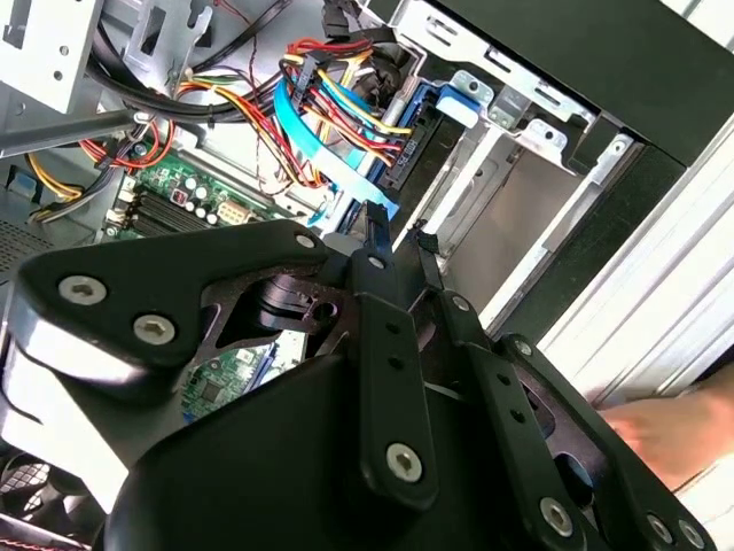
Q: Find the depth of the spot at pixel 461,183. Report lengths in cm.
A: 19.8 cm
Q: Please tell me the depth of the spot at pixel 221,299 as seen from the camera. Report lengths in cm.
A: 8.9 cm
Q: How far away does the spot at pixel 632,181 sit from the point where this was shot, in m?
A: 0.174 m
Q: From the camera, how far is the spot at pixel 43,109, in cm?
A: 22.6 cm
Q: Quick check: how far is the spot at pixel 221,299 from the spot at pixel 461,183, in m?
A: 0.137 m
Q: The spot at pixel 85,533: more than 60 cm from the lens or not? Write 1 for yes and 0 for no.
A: 0
